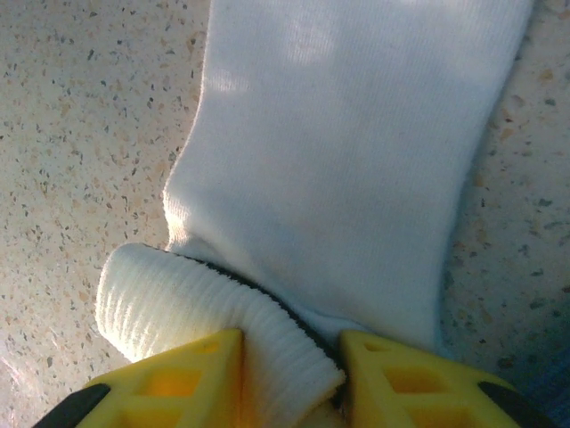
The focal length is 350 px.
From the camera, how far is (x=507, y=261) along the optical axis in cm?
8.3

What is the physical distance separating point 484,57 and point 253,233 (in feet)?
0.240

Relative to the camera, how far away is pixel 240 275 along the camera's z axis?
0.102 m

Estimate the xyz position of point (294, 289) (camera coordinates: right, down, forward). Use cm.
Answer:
(0.2, 2.0, 9.8)

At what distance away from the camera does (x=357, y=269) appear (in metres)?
0.093

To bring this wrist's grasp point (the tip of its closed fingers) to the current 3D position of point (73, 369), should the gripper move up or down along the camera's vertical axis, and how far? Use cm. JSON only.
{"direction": "down", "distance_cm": 3.1}

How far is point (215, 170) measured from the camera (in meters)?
0.108

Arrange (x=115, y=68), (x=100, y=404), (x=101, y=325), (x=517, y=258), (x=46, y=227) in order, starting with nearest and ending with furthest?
(x=100, y=404), (x=517, y=258), (x=101, y=325), (x=115, y=68), (x=46, y=227)

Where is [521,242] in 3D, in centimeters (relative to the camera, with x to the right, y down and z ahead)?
(5.5, 0.6, 8.1)

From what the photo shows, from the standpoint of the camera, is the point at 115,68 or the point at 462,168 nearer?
the point at 462,168

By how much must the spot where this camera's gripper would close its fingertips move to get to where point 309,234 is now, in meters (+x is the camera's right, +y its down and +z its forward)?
(0.005, -0.030, 0.005)

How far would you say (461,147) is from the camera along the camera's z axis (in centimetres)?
8.5

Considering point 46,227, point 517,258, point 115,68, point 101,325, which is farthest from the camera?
point 46,227

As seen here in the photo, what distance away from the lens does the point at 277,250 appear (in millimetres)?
99

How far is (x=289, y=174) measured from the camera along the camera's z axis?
0.101 m

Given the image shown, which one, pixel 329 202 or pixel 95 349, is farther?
pixel 95 349

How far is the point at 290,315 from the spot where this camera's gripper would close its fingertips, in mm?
8

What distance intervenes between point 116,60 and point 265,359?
0.381ft

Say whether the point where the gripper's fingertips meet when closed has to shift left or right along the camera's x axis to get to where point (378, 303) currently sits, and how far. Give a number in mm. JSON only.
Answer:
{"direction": "right", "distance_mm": 23}

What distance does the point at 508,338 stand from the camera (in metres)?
0.084

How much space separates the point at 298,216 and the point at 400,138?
0.034m

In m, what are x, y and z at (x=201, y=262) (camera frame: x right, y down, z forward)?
(-0.025, 0.013, 0.104)

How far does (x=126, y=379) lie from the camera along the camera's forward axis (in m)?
0.065

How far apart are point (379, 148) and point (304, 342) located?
0.053 metres

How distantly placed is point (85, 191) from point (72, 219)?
14 millimetres

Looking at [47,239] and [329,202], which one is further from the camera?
[47,239]

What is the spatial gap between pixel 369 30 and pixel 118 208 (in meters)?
0.105
